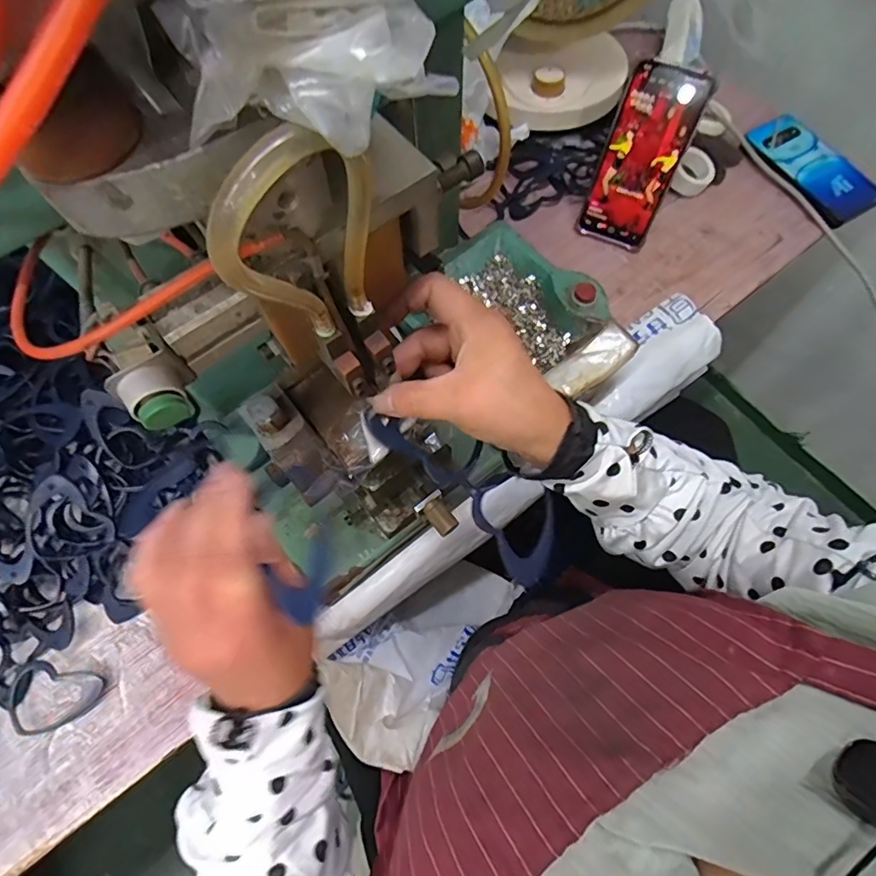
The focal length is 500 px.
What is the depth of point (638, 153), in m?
0.53
